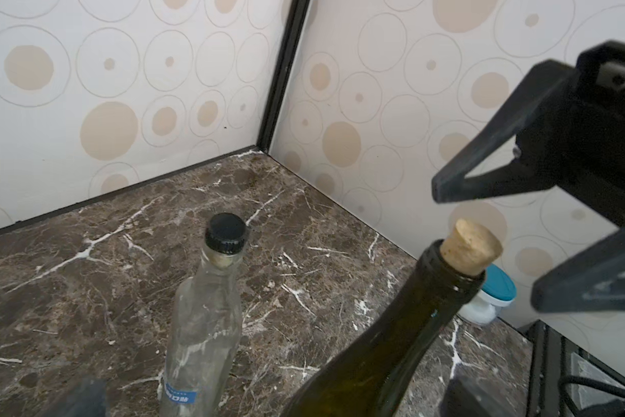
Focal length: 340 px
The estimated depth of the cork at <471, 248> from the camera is fifteen centimetres.
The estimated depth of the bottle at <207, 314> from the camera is twenty-five centimetres.
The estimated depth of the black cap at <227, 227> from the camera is twenty-three centimetres.
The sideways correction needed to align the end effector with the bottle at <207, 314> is five centimetres to the left.
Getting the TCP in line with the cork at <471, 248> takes nine centimetres to the right and zero centimetres up.
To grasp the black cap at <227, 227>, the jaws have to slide left.
